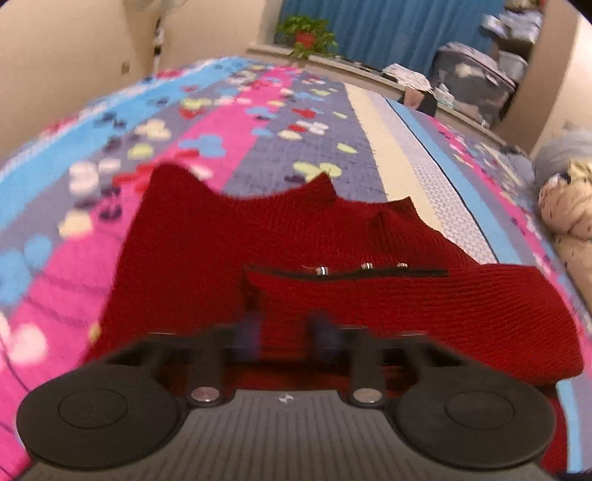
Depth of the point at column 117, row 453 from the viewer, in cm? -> 3.5 centimeters
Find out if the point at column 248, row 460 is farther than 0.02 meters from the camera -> Yes
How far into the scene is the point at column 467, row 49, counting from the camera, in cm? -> 128.8 centimeters
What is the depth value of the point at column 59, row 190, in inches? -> 9.0 inches
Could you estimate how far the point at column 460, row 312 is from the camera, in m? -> 0.188 meters
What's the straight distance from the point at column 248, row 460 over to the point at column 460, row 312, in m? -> 0.209 meters
